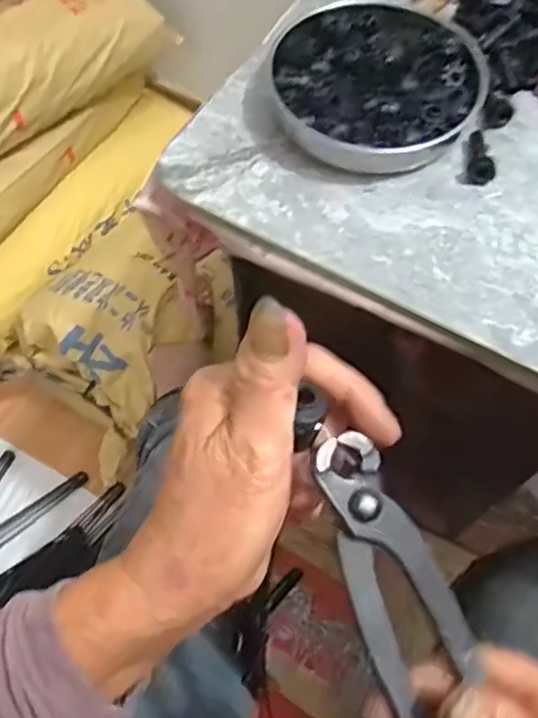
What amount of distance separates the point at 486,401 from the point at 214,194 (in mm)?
685

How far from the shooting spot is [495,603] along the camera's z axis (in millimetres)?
500

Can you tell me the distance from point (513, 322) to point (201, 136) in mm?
239

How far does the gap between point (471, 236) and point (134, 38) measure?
94.2 centimetres

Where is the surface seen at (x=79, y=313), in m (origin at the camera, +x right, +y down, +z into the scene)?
(-0.298, -0.072, 1.016)

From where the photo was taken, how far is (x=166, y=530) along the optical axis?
23.2 centimetres

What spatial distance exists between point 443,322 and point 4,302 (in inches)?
39.50

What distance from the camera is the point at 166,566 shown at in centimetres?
23.1

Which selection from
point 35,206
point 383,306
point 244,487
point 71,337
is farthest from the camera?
point 35,206

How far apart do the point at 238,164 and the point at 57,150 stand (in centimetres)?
84.7

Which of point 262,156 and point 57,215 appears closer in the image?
point 262,156

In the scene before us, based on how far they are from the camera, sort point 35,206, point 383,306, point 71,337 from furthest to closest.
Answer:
point 35,206, point 71,337, point 383,306

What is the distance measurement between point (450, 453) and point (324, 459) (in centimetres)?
81.6

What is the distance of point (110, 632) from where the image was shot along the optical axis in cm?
23.7

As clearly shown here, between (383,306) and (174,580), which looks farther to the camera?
(383,306)

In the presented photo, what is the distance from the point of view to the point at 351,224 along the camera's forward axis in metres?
0.41

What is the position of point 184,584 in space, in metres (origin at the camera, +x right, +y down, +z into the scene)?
(-0.031, 0.081, 0.232)

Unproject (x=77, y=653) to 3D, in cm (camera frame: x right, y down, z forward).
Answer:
(-7.1, 10.9, 23.8)

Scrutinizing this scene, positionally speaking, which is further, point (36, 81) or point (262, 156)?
point (36, 81)

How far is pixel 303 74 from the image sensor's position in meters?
0.44

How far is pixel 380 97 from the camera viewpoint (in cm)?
44.0

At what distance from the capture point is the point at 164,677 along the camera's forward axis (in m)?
0.43

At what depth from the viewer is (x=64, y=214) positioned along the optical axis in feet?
4.03
